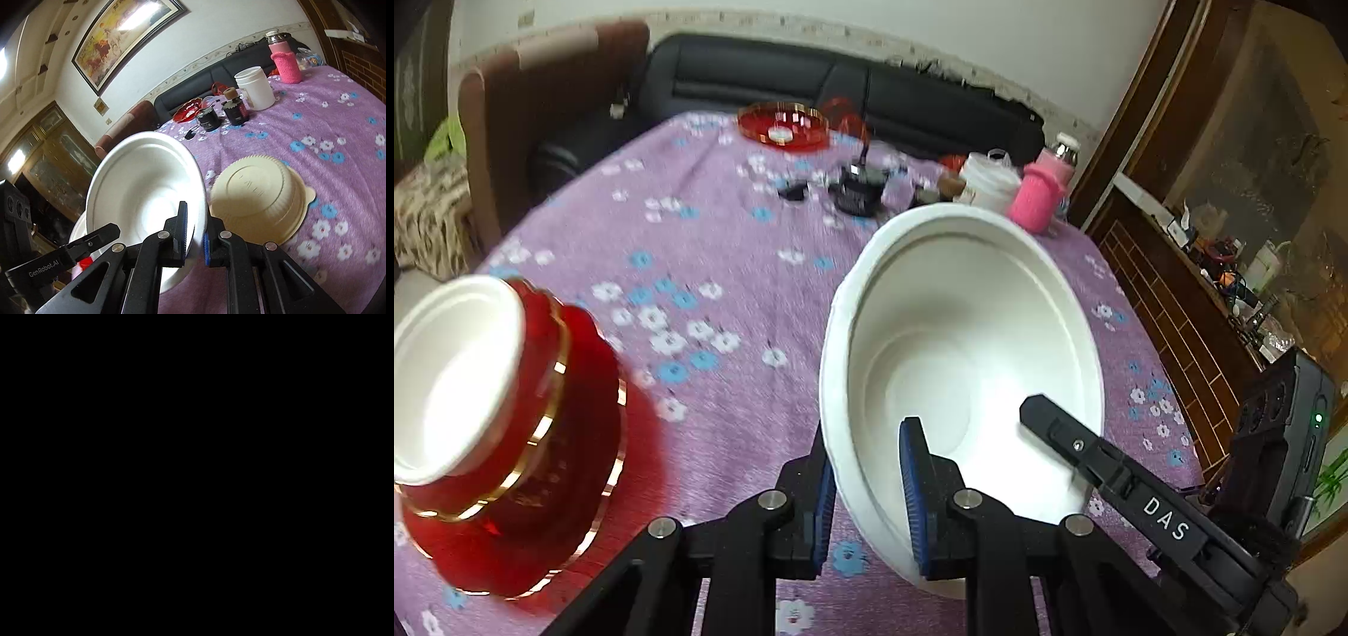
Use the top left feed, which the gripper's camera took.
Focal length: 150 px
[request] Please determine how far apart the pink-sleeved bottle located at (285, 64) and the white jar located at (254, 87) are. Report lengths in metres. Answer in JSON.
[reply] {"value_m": 0.175}
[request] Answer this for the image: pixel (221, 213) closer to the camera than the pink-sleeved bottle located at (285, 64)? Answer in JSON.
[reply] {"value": true}
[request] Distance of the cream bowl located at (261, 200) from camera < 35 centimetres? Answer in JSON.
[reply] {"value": true}
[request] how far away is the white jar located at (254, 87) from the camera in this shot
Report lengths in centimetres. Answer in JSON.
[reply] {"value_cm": 30.8}
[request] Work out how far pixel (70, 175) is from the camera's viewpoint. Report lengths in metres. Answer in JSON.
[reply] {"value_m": 2.358}
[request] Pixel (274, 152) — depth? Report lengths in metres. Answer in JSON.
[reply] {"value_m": 0.231}
